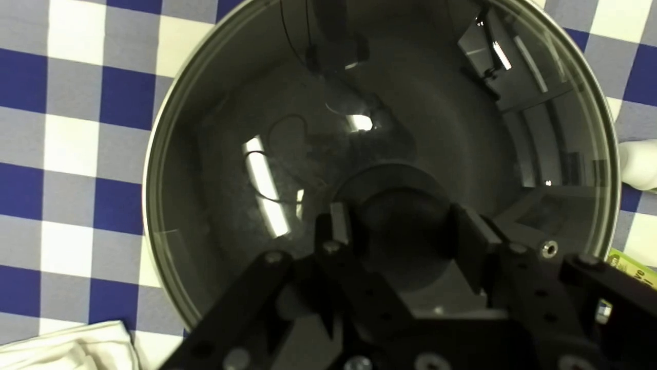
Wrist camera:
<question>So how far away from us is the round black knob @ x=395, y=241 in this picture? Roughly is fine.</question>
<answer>~15 centimeters</answer>
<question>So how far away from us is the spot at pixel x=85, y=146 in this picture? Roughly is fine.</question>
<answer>~30 centimeters</answer>
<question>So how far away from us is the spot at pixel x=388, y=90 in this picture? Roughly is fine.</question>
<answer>~27 centimeters</answer>
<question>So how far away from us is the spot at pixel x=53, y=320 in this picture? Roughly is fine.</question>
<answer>~33 centimeters</answer>
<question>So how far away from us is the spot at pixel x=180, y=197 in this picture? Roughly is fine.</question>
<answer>~22 centimeters</answer>
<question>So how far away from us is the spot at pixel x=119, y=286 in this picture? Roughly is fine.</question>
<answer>~32 centimeters</answer>
